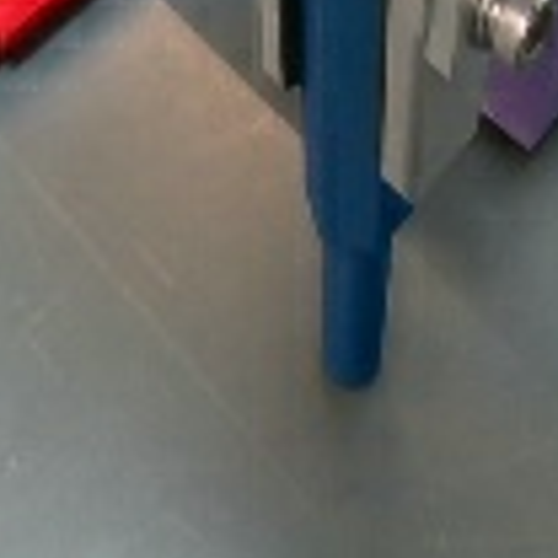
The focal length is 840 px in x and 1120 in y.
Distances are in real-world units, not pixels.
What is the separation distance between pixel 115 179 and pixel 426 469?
3.94 inches

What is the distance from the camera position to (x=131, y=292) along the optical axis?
0.212 metres

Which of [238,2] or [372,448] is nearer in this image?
[372,448]

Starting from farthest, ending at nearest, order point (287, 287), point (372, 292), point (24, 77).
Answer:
point (24, 77) > point (287, 287) > point (372, 292)

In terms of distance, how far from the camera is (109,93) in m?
0.239

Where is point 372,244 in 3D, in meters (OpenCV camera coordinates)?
(0.019, -0.005, 0.168)

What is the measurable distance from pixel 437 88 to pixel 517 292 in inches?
3.36

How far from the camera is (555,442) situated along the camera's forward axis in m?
0.193

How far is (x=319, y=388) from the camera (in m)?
0.200

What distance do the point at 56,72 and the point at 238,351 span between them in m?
0.087

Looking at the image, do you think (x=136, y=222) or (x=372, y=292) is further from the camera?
(x=136, y=222)

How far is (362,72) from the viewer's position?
14.1 cm

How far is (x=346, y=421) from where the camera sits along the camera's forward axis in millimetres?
197

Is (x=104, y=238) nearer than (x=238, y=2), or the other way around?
(x=104, y=238)

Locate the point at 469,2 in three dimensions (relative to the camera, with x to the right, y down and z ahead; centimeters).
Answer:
(2.7, -3.0, 11.8)

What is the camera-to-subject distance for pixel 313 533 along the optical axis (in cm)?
18.6

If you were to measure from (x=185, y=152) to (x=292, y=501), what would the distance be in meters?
0.080

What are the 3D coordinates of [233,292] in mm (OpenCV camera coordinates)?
(-11, 2, 211)

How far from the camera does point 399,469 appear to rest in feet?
0.629

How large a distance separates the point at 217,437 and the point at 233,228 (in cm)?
4.4

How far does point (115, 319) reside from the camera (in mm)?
209

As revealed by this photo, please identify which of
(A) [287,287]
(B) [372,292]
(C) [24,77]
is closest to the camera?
(B) [372,292]

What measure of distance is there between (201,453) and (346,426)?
34 mm
